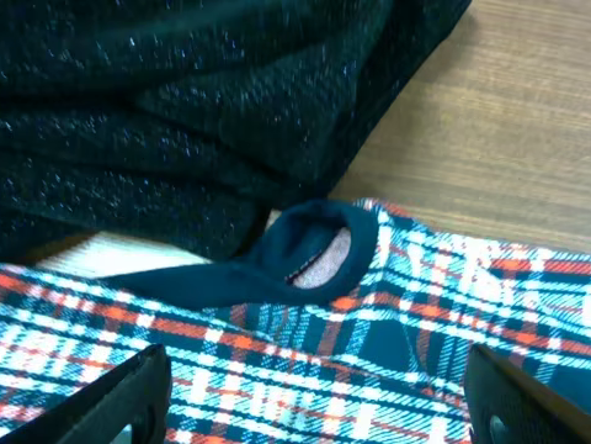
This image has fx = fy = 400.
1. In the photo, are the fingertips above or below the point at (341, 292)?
Below.
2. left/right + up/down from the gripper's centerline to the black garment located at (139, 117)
Left: 2.6 inches and up: 1.7 inches.
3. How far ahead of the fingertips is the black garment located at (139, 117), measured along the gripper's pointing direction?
Around 3.0 inches.
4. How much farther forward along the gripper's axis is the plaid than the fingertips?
Around 2.0 inches.
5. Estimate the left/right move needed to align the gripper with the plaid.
Right: 0.4 inches.
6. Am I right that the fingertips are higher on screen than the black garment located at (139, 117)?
No.
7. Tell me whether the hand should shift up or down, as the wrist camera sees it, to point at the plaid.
Down.
